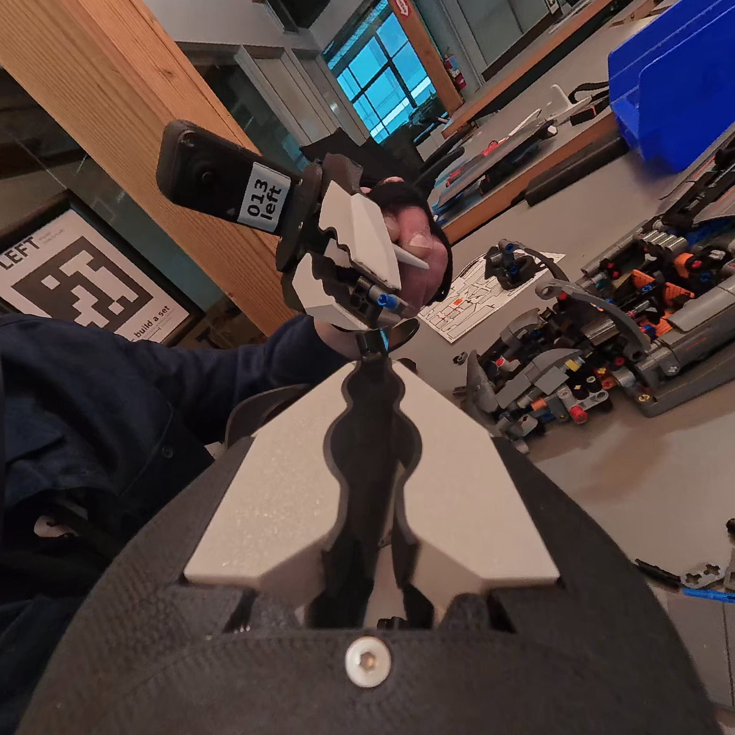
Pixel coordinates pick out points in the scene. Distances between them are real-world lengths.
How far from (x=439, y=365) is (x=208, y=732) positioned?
38.8 cm

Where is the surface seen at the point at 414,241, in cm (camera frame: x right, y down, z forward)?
(2.7, -7.0, 22.5)

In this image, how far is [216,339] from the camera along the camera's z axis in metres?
3.088

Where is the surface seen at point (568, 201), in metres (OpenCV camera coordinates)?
(0.263, -0.212, 0.513)

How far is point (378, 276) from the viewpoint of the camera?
6.73 inches

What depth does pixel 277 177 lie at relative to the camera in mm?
272

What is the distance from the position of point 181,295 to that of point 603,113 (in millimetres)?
809

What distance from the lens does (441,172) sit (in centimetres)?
128.2

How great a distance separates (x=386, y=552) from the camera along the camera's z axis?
0.259 meters

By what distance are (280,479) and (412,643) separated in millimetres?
42

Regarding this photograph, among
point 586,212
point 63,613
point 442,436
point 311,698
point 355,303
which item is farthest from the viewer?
point 586,212

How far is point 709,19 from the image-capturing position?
1.485ft

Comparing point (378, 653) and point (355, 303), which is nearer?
point (378, 653)

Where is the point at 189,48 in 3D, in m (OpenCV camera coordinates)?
(-1.425, -2.518, 3.305)

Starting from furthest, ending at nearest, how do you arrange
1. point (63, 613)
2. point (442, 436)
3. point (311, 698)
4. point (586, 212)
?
point (586, 212)
point (63, 613)
point (442, 436)
point (311, 698)

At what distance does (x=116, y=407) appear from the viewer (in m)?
0.380

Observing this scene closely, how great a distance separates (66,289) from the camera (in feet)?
2.345

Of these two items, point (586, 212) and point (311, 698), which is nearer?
point (311, 698)

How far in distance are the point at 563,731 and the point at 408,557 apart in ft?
0.110

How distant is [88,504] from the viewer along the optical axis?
12.51 inches

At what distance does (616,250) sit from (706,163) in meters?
0.061

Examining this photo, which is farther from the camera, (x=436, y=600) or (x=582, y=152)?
(x=582, y=152)

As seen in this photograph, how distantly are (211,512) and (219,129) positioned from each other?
2.592 ft
